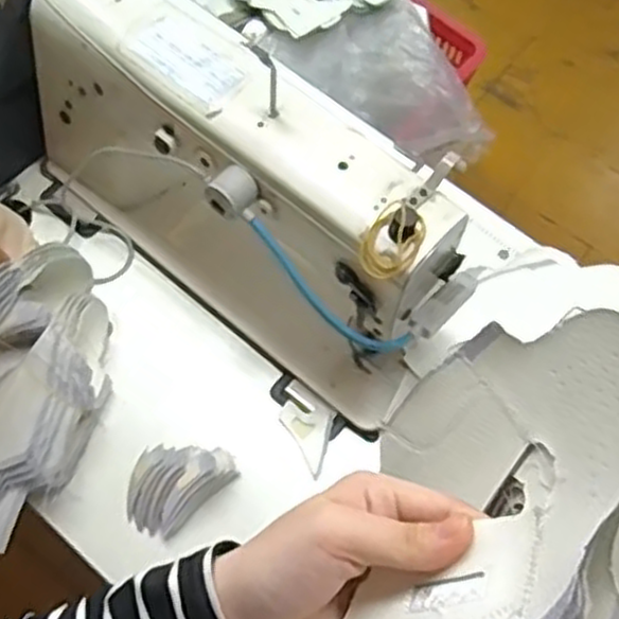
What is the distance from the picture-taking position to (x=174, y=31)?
678 mm

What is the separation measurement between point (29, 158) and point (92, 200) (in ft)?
0.294

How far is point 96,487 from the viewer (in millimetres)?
744

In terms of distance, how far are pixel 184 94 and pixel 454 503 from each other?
17.67 inches

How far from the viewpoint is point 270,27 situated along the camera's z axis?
43.52 inches

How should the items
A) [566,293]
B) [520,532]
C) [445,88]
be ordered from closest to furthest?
1. [520,532]
2. [566,293]
3. [445,88]

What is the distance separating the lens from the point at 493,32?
1.706 m

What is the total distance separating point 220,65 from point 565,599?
52.8 centimetres

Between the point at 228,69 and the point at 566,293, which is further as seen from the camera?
the point at 566,293

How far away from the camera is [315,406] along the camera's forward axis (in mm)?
767

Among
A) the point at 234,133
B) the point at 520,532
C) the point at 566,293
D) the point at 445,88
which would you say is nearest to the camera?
the point at 520,532

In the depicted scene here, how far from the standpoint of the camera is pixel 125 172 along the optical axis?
31.67 inches

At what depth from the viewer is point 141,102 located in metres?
0.722

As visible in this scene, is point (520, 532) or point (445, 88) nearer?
point (520, 532)

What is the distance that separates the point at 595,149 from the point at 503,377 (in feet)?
5.007

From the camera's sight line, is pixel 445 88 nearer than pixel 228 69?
No

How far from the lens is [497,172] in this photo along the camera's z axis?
5.722ft

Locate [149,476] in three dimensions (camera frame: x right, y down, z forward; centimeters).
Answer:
(-14.3, 14.9, 70.6)

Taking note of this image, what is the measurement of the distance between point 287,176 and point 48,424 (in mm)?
296

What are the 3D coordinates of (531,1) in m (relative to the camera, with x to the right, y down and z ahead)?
(0.467, -0.649, 1.743)

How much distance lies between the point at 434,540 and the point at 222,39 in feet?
1.664

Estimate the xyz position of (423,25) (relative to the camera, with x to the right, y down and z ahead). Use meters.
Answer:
(0.161, -0.403, 1.168)

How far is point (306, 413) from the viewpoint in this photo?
2.510 feet
